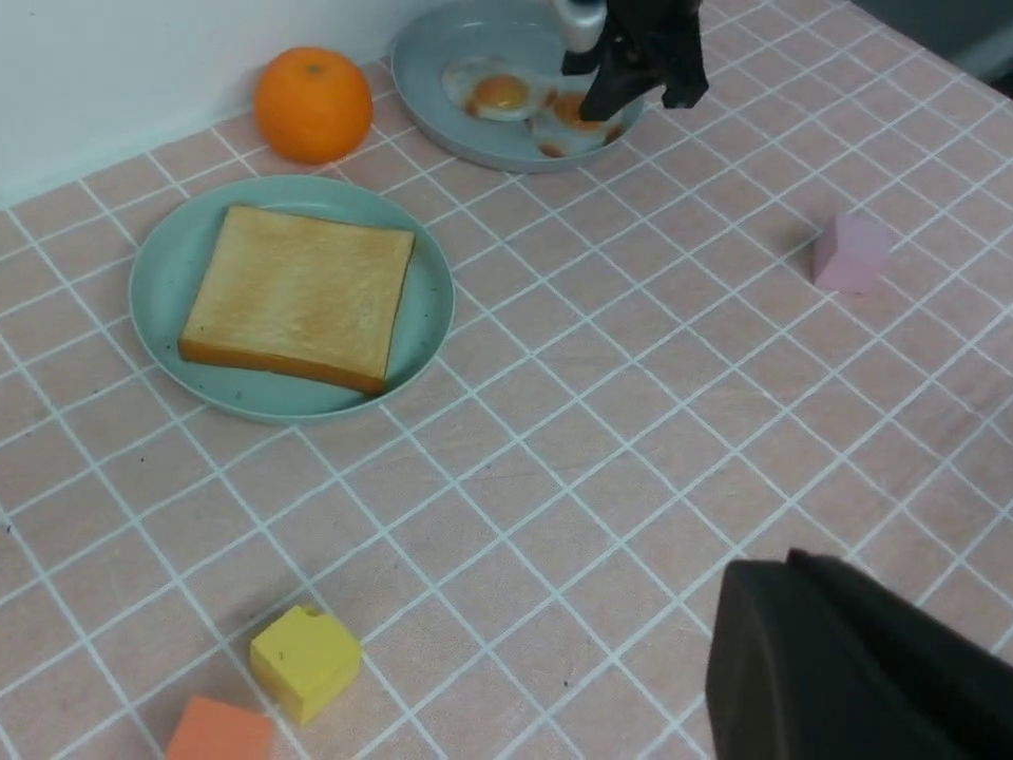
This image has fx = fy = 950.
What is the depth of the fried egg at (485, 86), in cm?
75.5
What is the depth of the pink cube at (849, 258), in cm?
66.1
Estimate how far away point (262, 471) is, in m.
0.521
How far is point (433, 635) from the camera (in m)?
0.472
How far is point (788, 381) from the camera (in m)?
0.604
